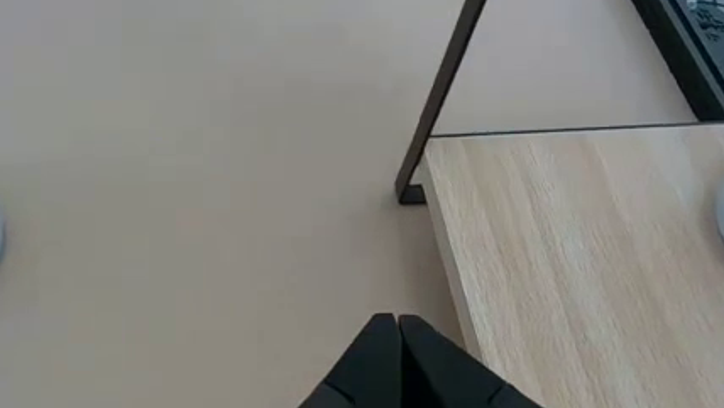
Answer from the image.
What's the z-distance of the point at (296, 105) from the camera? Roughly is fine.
30 centimetres
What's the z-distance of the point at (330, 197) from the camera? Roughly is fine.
28 centimetres
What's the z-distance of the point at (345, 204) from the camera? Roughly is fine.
28 centimetres
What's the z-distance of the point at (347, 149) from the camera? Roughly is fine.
29 centimetres
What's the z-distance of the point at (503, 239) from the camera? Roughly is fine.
22 centimetres
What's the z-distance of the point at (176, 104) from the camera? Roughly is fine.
29 centimetres
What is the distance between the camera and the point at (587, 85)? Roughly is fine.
35 centimetres
